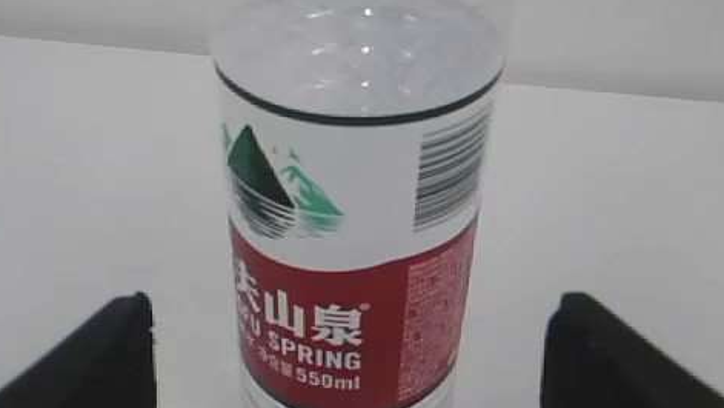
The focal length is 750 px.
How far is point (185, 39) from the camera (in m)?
0.441
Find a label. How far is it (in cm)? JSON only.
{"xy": [354, 210], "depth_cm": 15.2}
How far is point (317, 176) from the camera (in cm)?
14.8
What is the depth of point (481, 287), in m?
0.283
